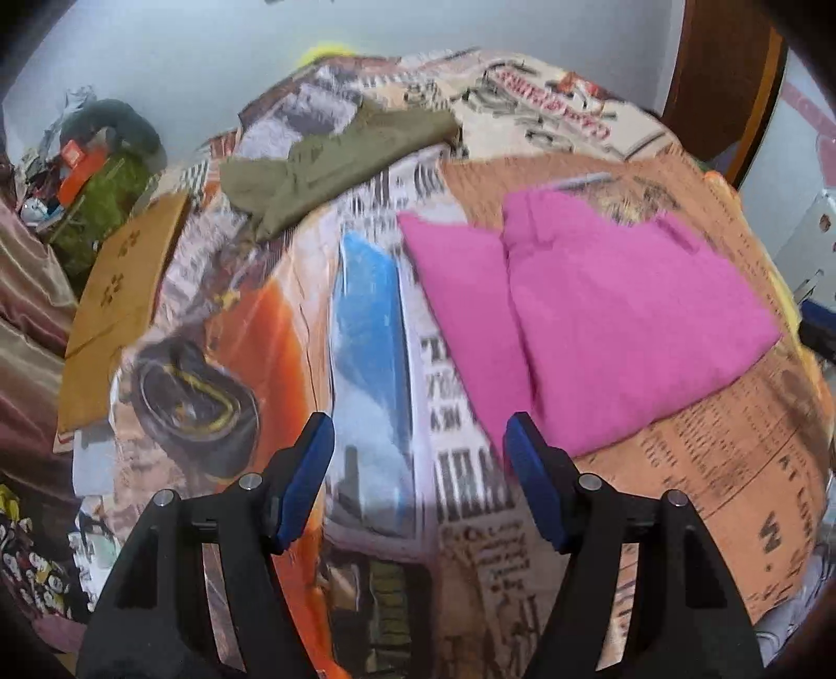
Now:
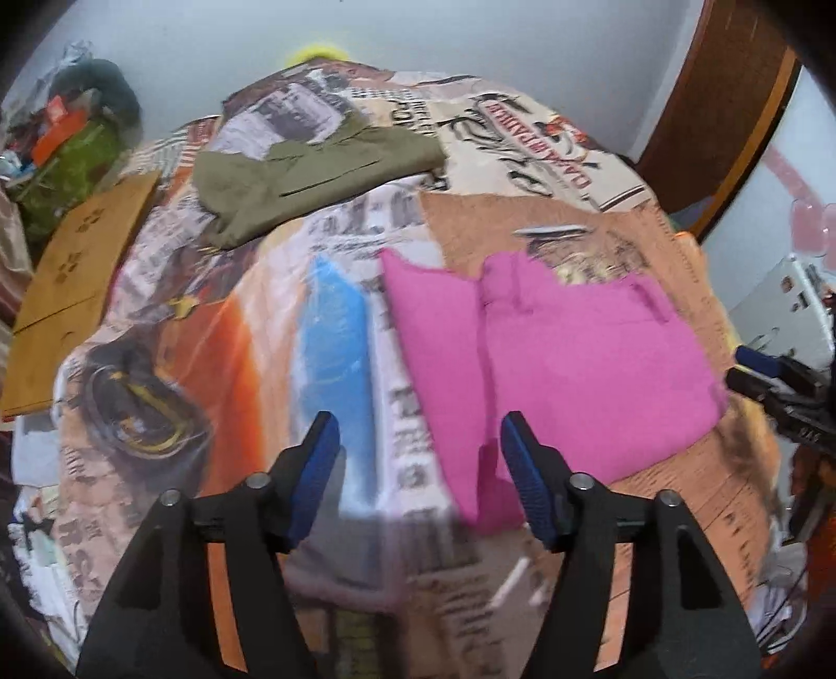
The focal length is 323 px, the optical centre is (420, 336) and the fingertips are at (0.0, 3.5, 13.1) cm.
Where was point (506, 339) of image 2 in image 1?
[529, 276]
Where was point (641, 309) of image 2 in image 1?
[674, 247]
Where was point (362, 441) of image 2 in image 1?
[393, 389]
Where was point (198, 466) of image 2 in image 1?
[248, 441]
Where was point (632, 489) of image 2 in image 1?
[677, 428]
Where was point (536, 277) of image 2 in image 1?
[554, 212]
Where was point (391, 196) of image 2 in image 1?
[412, 169]
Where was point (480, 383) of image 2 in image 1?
[506, 321]
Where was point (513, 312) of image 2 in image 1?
[534, 250]
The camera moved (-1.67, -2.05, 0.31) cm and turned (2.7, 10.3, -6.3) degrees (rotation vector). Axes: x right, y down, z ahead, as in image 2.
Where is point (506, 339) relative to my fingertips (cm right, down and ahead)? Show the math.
Same point in image 1: (529, 276)
Lens distortion: too large to triangulate
Depth ≈ 18.2 cm
Right of the camera ≈ 5.0 cm
Down from the camera ≈ 0.1 cm
Offset = (right, down, depth) − fingertips = (5.0, 0.1, 18.2) − (0.0, 3.5, 13.1) = (5.0, -3.4, 5.1) cm
Between the fingers? no
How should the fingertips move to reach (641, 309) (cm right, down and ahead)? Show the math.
Same point in image 1: (674, 247)
Lens distortion: too large to triangulate
Depth ≈ 24.3 cm
Right of the camera ≈ 20.2 cm
Down from the camera ≈ -2.5 cm
Offset = (right, down, depth) − fingertips = (20.2, -2.5, 24.3) − (0.0, 3.5, 13.1) = (20.2, -6.0, 11.2) cm
Between the fingers? no
